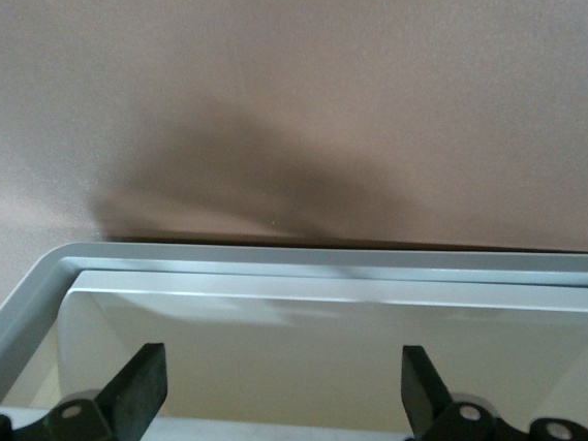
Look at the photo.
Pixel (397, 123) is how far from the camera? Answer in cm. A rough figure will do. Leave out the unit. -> 15
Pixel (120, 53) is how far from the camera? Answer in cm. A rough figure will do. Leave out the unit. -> 14
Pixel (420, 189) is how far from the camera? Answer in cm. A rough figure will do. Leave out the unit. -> 16
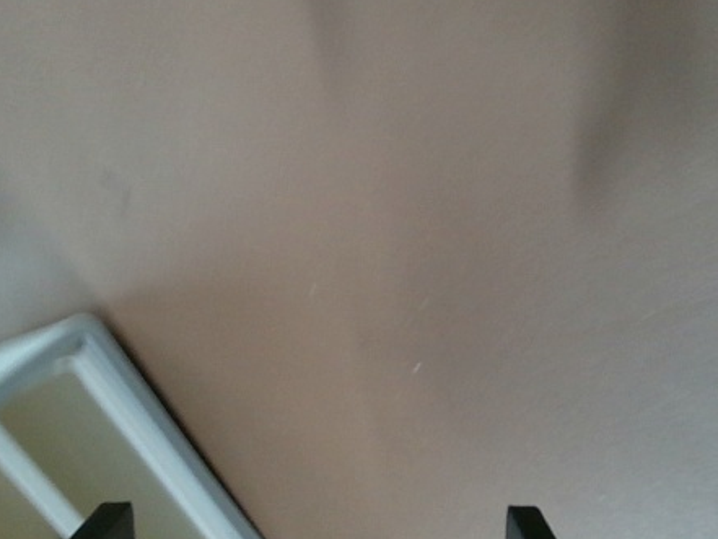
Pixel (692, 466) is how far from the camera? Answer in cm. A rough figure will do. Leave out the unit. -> 23
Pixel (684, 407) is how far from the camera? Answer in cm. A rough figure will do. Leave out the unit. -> 22
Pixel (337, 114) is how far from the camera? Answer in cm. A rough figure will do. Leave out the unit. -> 24
